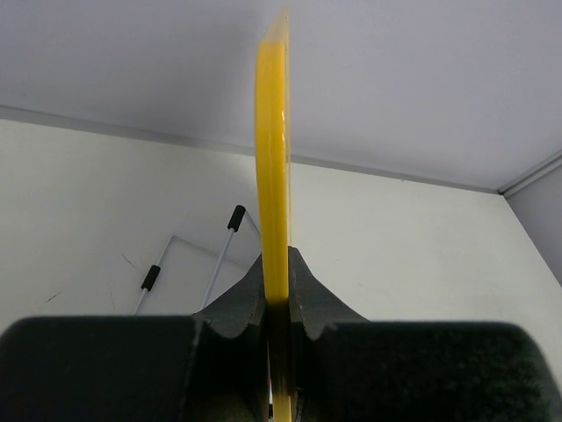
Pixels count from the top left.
In this image, the depth of the spot at (283, 305) is roughly 9 cm.
From the lens, the spot at (378, 16) is about 40 cm away.
In the depth comparison of the spot at (504, 319) and the spot at (212, 291), the closer one is the spot at (212, 291).
Seen from the camera, the spot at (319, 15) lies at a depth of 39 cm.
From the look of it, the spot at (25, 265) is 33 cm from the camera.
Seen from the camera, the spot at (355, 280) lies at a depth of 51 cm.
